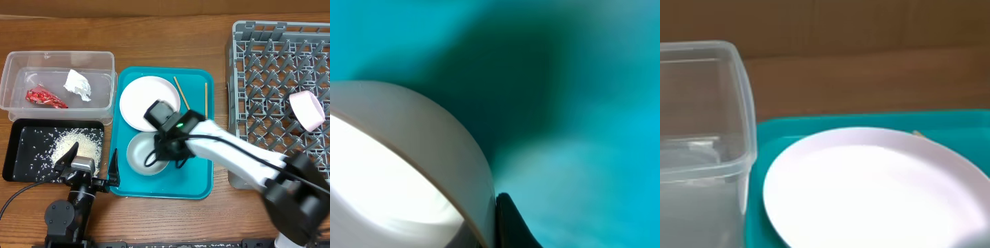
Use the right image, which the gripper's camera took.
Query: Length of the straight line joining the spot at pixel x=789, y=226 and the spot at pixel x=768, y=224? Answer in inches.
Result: It's about 0.8in.
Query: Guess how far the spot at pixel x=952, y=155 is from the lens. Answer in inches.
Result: About 15.5in from the camera.
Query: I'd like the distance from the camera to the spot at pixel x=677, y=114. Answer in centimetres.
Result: The camera is 39.5cm from the spot at pixel x=677, y=114.
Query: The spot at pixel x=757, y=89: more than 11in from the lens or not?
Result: Yes.
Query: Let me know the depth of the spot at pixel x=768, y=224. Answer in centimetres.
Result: 33.0cm.
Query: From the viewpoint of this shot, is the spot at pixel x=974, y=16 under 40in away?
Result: Yes.
